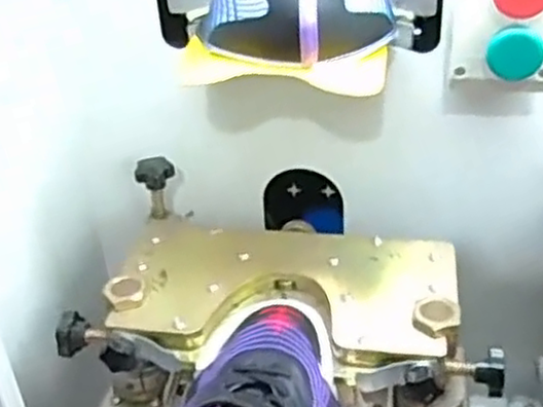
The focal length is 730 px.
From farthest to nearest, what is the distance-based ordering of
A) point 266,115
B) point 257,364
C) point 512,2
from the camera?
point 266,115
point 257,364
point 512,2

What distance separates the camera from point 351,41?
1.722 ft

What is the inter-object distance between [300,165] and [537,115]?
21.8 centimetres

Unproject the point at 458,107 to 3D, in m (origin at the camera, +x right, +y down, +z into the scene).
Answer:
(0.159, -0.082, 0.622)

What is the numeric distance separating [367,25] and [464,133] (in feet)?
0.597

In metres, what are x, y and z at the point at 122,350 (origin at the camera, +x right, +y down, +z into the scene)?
(-0.116, 0.115, 0.574)

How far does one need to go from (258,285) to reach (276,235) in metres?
0.055

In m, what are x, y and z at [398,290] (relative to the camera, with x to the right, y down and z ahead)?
(0.105, 0.072, 0.611)

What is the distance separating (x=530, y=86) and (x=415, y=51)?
0.365 ft

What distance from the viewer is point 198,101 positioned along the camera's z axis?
26.74 inches

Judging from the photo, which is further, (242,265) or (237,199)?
(237,199)

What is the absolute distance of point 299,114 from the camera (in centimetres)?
66.9

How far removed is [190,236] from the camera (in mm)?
678

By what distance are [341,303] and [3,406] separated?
0.273m

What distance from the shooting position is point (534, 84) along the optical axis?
53.9 cm

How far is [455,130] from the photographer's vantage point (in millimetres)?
665

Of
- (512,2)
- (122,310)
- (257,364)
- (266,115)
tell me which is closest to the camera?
(512,2)

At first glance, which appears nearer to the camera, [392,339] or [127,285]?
[392,339]

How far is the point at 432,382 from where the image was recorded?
1.754ft

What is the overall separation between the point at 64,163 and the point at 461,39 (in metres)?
0.371

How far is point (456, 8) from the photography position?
586mm

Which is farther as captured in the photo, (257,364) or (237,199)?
(237,199)

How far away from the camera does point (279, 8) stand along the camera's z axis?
0.500 meters
